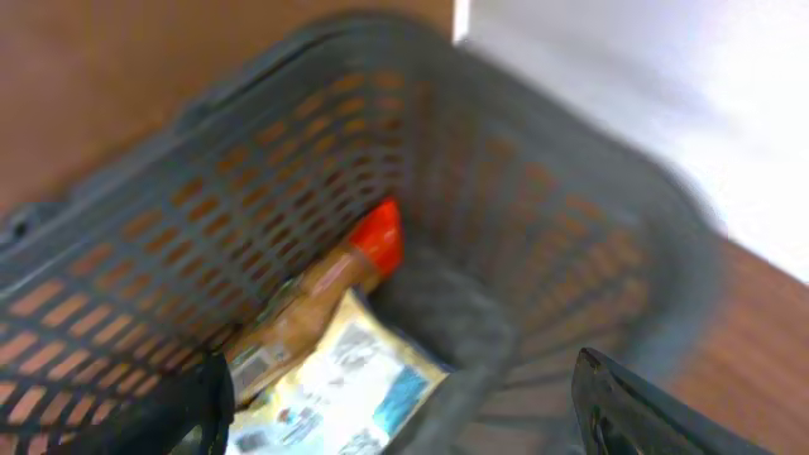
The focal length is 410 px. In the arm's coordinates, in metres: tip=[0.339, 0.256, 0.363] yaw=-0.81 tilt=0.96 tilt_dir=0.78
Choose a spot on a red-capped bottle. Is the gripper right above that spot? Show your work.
Red-capped bottle: at (360, 247)
Going straight down, the gripper lands at: (413, 435)
Gap right in the image: about -0.055 m
Gap up in the image: about 0.178 m
Image right, in the arm's axes = (cos(yaw), sin(yaw)) = (cos(-0.81), sin(-0.81)) = (0.689, -0.724)
Image up, in the arm's axes = (-sin(yaw), cos(yaw)) = (0.724, 0.689)
Move = gap right * image right + gap up * image up = -0.055 * (0.689, -0.724) + 0.178 * (0.724, 0.689) = (0.091, 0.162) m
Target = tip + move = (0.339, 0.256) + (0.091, 0.162) = (0.430, 0.418) m
Length of the move = sqrt(0.091^2 + 0.162^2) = 0.186 m
Lined up (within 0.02 m)? 0.186 >= 0.02, so no
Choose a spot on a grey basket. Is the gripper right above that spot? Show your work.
Grey basket: at (531, 177)
Going straight down, the gripper lands at: (413, 435)
Gap right in the image: about 0.089 m
Gap up in the image: about 0.161 m
Image right, in the arm's axes = (cos(yaw), sin(yaw)) = (cos(-0.81), sin(-0.81)) = (0.689, -0.724)
Image up, in the arm's axes = (-sin(yaw), cos(yaw)) = (0.724, 0.689)
Move = gap right * image right + gap up * image up = 0.089 * (0.689, -0.724) + 0.161 * (0.724, 0.689) = (0.178, 0.046) m
Target = tip + move = (0.339, 0.256) + (0.178, 0.046) = (0.517, 0.302) m
Length of the move = sqrt(0.178^2 + 0.046^2) = 0.184 m
Lined up (within 0.02 m)? 0.184 >= 0.02, so no
